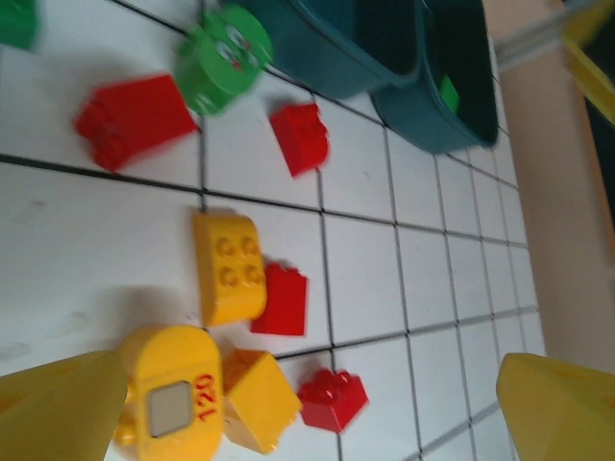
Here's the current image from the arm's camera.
Of the two, the surface at (250, 65) and the surface at (106, 254), which is closest to the camera?
the surface at (106, 254)
What's the depth to the surface at (110, 181)? [cm] No need to be exact.
19 centimeters
How far away does the surface at (533, 203) sit from the point where this was shot? [cm] No need to be exact.
67 centimeters
